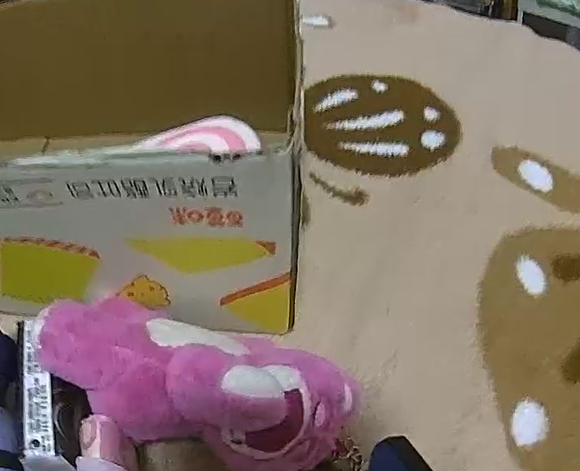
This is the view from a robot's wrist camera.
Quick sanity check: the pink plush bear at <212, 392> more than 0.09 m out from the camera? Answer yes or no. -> Yes
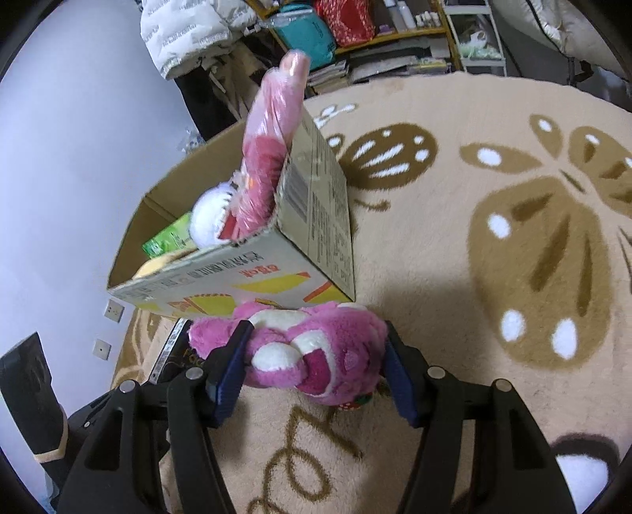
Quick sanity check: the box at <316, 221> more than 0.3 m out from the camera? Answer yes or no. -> No
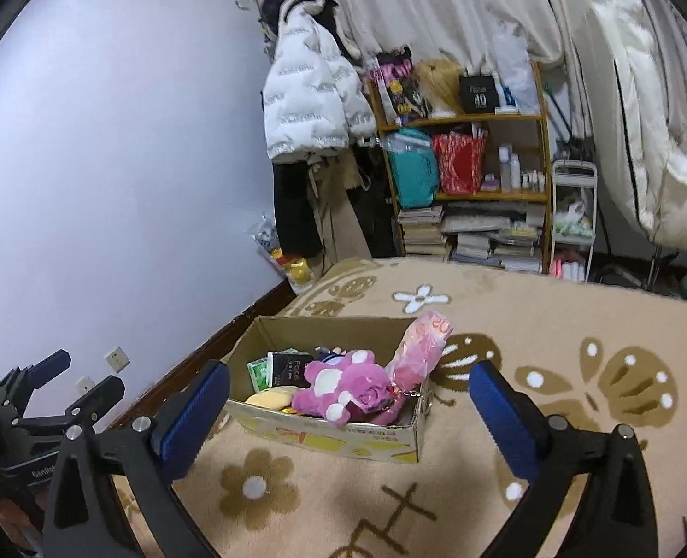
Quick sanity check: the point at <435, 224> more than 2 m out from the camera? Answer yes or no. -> No
